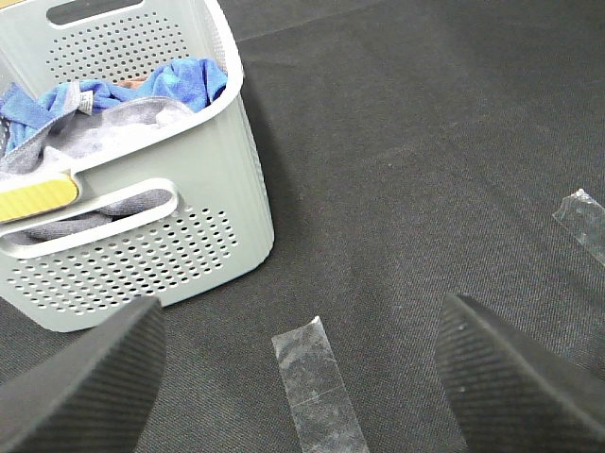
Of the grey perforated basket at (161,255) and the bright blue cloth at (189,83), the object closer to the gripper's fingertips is the grey perforated basket.
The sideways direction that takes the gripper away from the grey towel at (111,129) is right.
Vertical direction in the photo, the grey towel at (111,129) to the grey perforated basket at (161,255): down.
